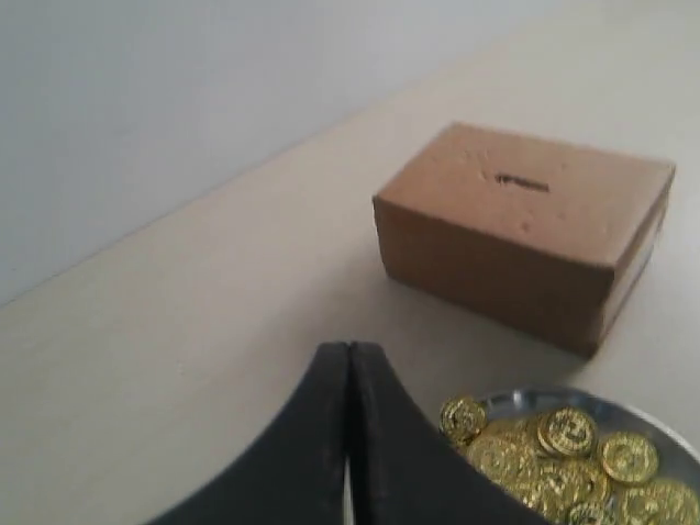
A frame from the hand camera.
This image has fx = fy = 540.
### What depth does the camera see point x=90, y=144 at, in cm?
58.6 cm

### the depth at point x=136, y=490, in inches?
16.8 in

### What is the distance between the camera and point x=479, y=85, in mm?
767 mm

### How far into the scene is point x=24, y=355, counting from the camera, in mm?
560 mm

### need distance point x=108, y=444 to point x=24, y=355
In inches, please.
6.8 in

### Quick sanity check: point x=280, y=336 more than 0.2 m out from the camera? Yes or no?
yes

